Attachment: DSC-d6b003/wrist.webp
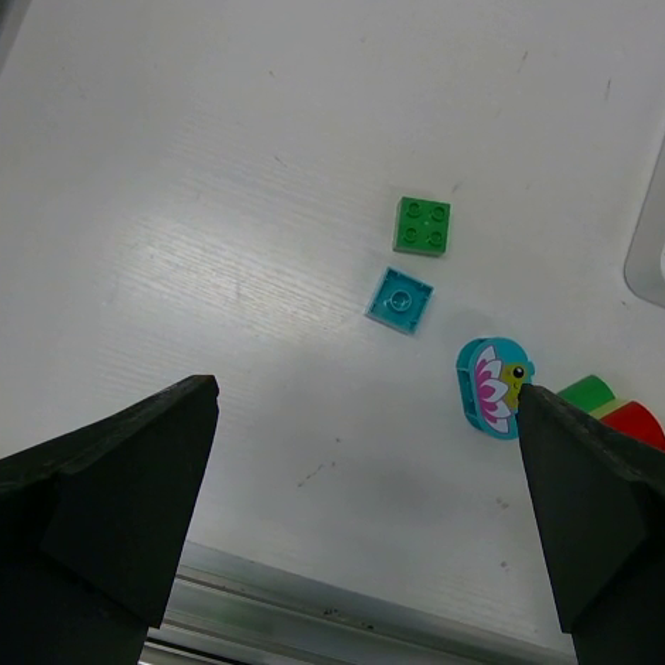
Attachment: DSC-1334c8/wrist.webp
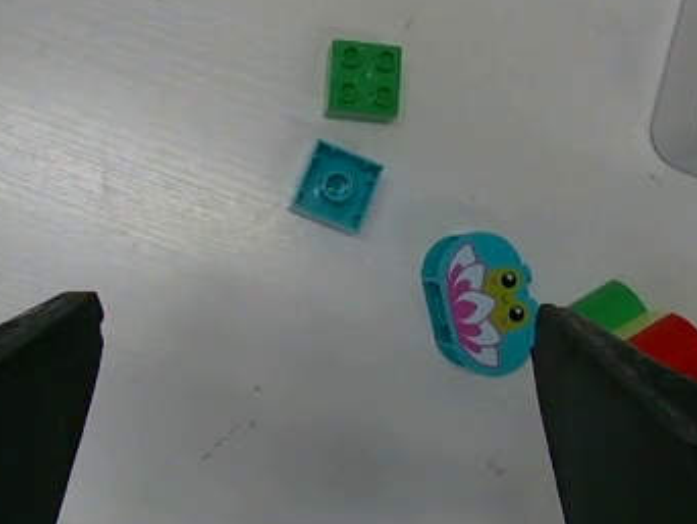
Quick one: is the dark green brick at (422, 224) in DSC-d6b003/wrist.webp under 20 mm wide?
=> No
